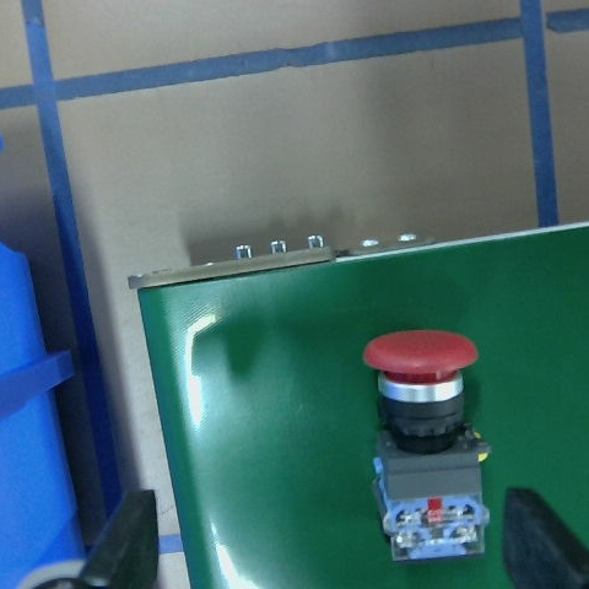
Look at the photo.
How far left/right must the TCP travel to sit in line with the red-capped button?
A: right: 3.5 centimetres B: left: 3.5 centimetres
A

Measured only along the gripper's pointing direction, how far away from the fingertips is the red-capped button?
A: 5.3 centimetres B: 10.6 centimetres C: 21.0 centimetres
A

